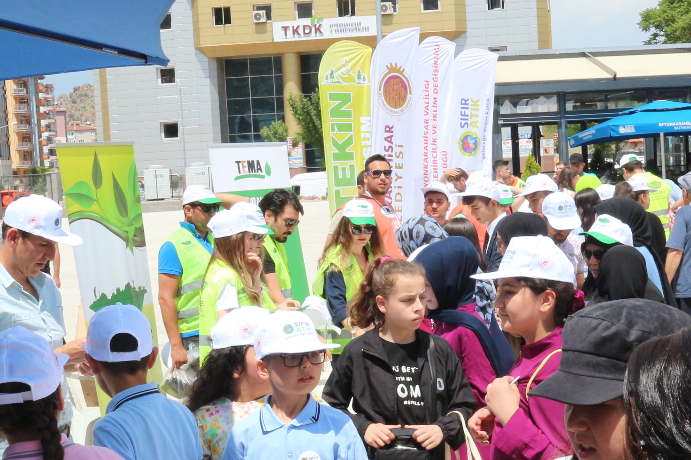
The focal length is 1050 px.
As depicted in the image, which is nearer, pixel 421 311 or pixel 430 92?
pixel 421 311

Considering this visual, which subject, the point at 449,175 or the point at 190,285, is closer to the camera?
the point at 190,285

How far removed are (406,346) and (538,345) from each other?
970 millimetres

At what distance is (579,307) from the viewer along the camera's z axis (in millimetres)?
4546

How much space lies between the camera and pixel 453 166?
12494 millimetres

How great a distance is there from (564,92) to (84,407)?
2210 cm

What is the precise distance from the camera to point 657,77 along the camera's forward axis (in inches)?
1143

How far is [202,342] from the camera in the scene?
5.90 metres

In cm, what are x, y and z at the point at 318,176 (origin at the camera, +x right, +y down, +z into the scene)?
(-135, -279, 5518)

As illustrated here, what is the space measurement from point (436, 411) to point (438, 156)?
8333 mm

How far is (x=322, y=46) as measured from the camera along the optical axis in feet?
214

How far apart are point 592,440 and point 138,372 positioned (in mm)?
1917

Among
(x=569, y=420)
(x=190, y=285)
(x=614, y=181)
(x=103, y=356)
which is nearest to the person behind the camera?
(x=569, y=420)

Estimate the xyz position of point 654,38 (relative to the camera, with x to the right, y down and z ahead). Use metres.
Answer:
(18.14, -11.28, 60.71)

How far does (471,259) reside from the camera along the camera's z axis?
5.13 meters

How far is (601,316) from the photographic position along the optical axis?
218cm

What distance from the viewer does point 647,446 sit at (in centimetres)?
138

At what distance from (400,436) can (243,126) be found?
65.8 m

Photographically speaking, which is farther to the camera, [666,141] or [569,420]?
[666,141]

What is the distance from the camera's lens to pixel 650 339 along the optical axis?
171 cm

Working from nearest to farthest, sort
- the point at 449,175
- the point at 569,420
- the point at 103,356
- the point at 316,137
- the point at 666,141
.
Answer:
the point at 569,420, the point at 103,356, the point at 449,175, the point at 666,141, the point at 316,137

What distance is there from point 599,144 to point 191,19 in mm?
34342

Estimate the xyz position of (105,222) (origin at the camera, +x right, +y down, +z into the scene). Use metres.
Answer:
(-1.63, -0.05, 7.23)
